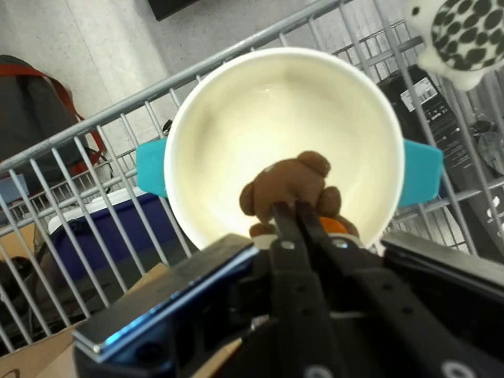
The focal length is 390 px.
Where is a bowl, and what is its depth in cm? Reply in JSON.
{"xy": [269, 105], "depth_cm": 22.5}
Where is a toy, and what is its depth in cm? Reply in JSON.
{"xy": [287, 180], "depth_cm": 17.7}
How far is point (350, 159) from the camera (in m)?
0.21
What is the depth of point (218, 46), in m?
0.88
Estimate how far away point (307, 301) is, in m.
0.09
